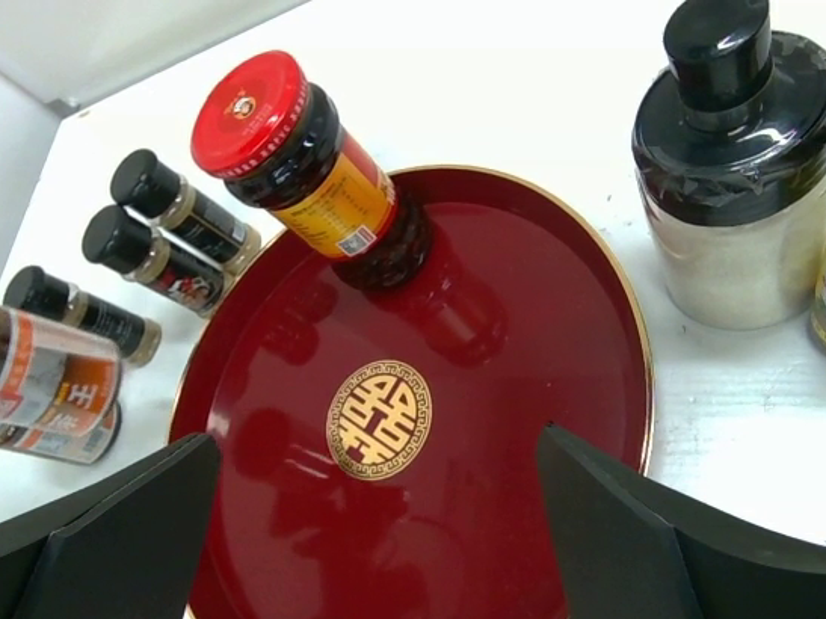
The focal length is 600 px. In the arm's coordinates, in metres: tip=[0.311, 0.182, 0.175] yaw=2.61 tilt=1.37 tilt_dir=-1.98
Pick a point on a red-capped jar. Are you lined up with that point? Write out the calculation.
Red-capped jar: pixel (269, 135)
Going straight down, the gripper lands at: (562, 536)
Offset right in the picture ≈ -0.062 m
Offset up in the picture ≈ 0.154 m
Picture right, in the arm's axes = (cos(yaw), sin(yaw)) = (cos(2.61), sin(2.61)) = (-0.862, 0.507)
Picture up, in the arm's axes = (-sin(yaw), cos(yaw)) = (-0.507, -0.862)
Move = offset right × picture right + offset up × picture up = -0.062 × (-0.862, 0.507) + 0.154 × (-0.507, -0.862) = (-0.025, -0.164) m
Goal = tip + move = (0.311, 0.182) + (-0.025, -0.164) = (0.286, 0.018) m
Distance to move = √((-0.025)² + (-0.164)²) = 0.166 m
Lined up (within 0.02 m)? 0.166 ≥ 0.02, so no
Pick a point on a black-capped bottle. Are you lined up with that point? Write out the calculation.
Black-capped bottle: pixel (118, 242)
Going straight down, the gripper lands at: (562, 536)
Offset right in the picture ≈ -0.219 m
Offset up in the picture ≈ 0.183 m
Picture right, in the arm's axes = (cos(yaw), sin(yaw)) = (cos(2.61), sin(2.61)) = (-0.862, 0.507)
Picture up, in the arm's axes = (-sin(yaw), cos(yaw)) = (-0.507, -0.862)
Move = offset right × picture right + offset up × picture up = -0.219 × (-0.862, 0.507) + 0.183 × (-0.507, -0.862) = (0.096, -0.269) m
Goal = tip + move = (0.311, 0.182) + (0.096, -0.269) = (0.407, -0.087) m
Distance to move = √(0.096² + (-0.269)²) = 0.286 m
Lined up (within 0.02 m)? 0.286 ≥ 0.02, so no
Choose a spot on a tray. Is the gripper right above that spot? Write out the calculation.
Tray: pixel (378, 582)
Going straight down, the gripper lands at: (562, 536)
Offset right in the picture ≈ -0.098 m
Offset up in the picture ≈ -0.013 m
Picture right, in the arm's axes = (cos(yaw), sin(yaw)) = (cos(2.61), sin(2.61)) = (-0.862, 0.507)
Picture up, in the arm's axes = (-sin(yaw), cos(yaw)) = (-0.507, -0.862)
Move = offset right × picture right + offset up × picture up = -0.098 × (-0.862, 0.507) + (-0.013) × (-0.507, -0.862) = (0.091, -0.038) m
Goal = tip + move = (0.311, 0.182) + (0.091, -0.038) = (0.402, 0.144) m
Distance to move = √(0.091² + (-0.038)²) = 0.099 m
Lined up (within 0.02 m)? 0.099 ≥ 0.02, so no
